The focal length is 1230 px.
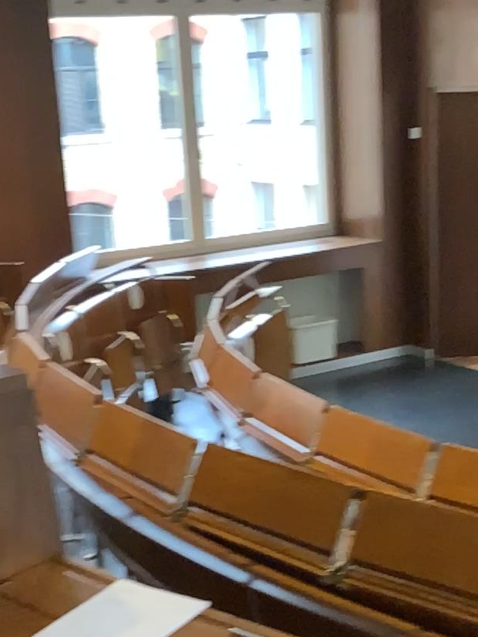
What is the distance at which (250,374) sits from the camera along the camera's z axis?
15.3 ft

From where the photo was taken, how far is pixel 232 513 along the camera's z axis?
2.94 metres

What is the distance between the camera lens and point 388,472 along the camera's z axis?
140 inches

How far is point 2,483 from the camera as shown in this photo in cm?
217

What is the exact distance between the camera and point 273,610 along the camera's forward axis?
3.00 meters
